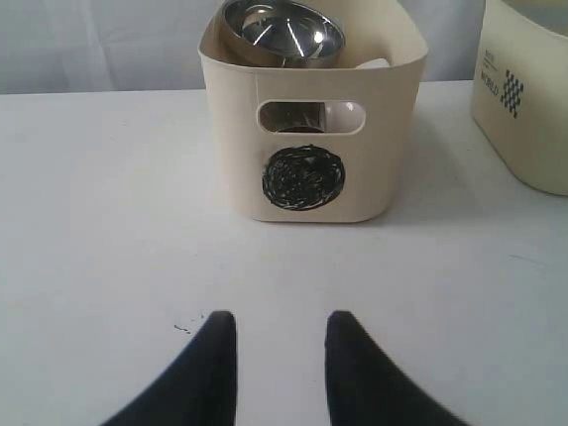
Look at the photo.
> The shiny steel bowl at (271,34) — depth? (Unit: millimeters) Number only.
482
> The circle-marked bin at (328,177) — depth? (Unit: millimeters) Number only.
390
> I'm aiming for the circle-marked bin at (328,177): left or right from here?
right
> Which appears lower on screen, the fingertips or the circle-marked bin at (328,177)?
the fingertips
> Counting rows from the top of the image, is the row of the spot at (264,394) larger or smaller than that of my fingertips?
larger
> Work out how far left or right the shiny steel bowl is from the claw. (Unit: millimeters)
6 left
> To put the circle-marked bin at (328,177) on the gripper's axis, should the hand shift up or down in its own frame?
down
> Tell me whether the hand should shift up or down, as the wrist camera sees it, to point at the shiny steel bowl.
up
